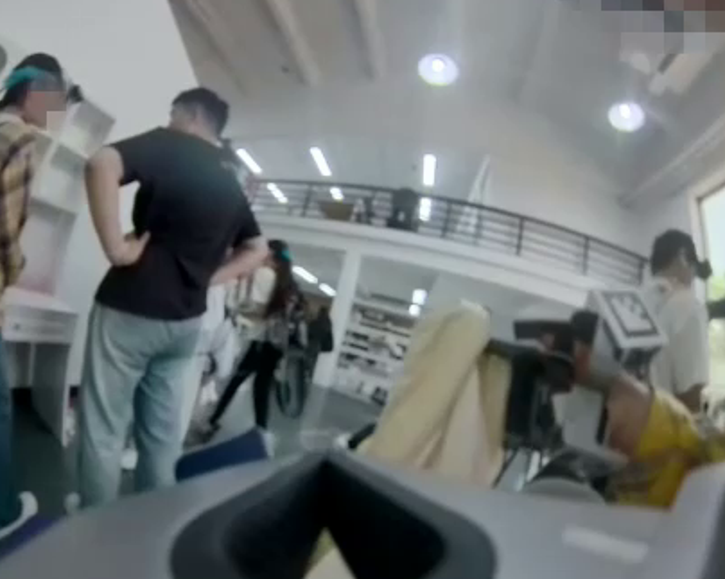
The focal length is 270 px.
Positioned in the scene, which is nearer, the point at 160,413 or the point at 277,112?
the point at 160,413

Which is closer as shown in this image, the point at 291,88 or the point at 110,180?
the point at 110,180

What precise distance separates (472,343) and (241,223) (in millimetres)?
997

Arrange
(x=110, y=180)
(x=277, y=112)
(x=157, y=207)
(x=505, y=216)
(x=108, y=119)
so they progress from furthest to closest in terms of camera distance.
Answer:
(x=277, y=112) > (x=505, y=216) > (x=108, y=119) > (x=157, y=207) > (x=110, y=180)

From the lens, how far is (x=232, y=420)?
6.433 ft

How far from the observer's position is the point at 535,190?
4810 millimetres

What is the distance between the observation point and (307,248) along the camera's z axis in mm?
4663

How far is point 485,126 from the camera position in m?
4.726

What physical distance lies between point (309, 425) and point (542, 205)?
5492 mm

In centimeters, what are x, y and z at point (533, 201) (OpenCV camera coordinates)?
(327.5, -170.3, 481.8)

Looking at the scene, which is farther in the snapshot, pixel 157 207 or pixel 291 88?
pixel 291 88

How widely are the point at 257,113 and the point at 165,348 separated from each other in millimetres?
6201

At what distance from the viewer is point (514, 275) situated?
13.207 ft

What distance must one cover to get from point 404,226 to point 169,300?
413.3 cm

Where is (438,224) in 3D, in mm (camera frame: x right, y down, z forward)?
(1265, -1071, 4480)

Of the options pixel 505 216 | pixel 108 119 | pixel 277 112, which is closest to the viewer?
pixel 108 119

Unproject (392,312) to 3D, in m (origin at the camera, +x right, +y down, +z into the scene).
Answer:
(0.546, 0.422, 4.970)

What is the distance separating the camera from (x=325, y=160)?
5583 mm

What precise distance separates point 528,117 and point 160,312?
243.42 inches

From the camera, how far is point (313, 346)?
10.426 ft

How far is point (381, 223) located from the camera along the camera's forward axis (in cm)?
464.5

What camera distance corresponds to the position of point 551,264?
164.51 inches

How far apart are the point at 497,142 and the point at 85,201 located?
606.2cm
